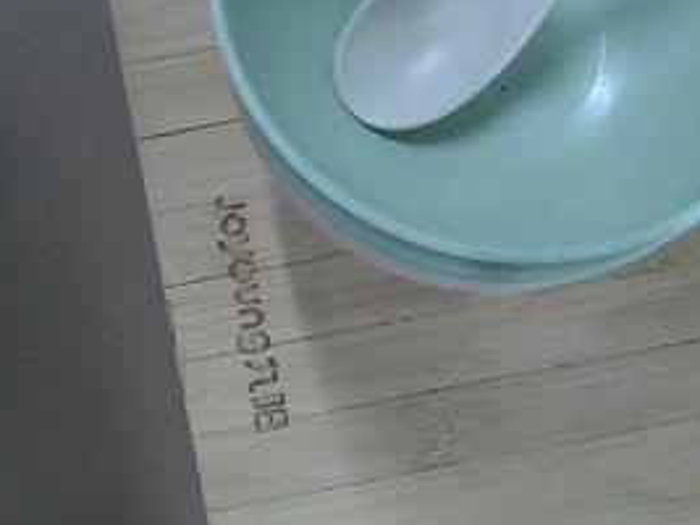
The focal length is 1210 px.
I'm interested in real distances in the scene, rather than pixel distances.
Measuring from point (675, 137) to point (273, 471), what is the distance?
0.493ft

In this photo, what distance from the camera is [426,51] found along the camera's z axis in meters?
0.298

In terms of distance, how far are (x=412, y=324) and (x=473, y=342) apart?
0.019 m

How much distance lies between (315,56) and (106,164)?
0.328ft

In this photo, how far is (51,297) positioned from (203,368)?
53 millimetres

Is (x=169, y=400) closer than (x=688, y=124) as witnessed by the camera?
No

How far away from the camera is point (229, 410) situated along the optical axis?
13.97 inches

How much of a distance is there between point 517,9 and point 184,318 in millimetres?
133

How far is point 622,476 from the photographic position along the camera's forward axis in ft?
1.175

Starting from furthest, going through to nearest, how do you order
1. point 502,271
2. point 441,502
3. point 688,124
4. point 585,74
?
point 441,502, point 585,74, point 688,124, point 502,271

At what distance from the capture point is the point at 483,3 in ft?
0.967

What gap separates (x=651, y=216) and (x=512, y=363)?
0.357 ft

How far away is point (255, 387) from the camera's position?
1.166 feet

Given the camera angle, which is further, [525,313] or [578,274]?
[525,313]

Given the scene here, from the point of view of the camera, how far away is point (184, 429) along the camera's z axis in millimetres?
365

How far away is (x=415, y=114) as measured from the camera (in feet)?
0.977

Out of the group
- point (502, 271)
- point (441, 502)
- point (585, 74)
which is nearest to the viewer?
point (502, 271)

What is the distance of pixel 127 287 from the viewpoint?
36.7 cm

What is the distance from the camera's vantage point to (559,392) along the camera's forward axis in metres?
0.359

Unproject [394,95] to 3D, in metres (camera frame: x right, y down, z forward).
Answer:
(0.011, -0.041, 0.299)

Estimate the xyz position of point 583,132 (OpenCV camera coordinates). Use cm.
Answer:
(5.8, -3.2, 30.3)

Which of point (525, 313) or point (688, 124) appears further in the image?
point (525, 313)

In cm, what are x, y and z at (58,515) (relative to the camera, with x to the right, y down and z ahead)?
(-8.8, 7.6, 36.2)
